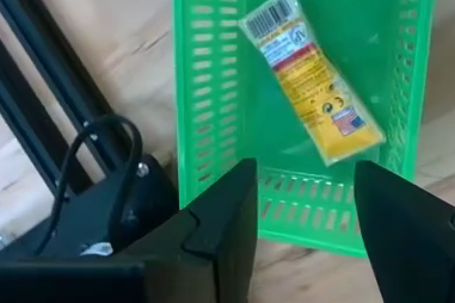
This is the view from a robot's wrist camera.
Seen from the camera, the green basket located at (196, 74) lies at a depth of twenty centimetres.
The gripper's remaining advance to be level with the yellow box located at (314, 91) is ten centimetres.
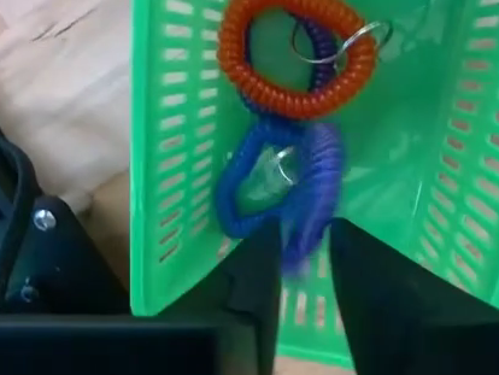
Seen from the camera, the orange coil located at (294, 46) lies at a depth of fifteen centimetres.
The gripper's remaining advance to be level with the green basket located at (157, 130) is two centimetres.
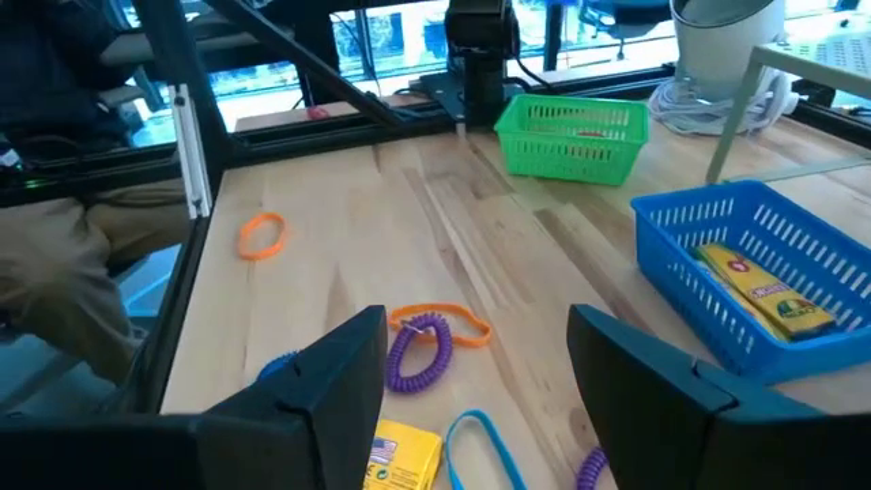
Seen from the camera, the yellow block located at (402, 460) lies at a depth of twenty-three centimetres.
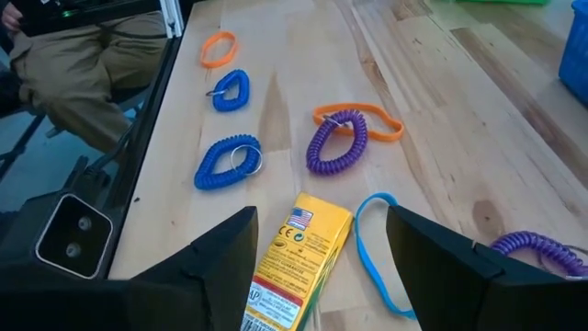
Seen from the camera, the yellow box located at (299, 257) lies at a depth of seventeen centimetres.
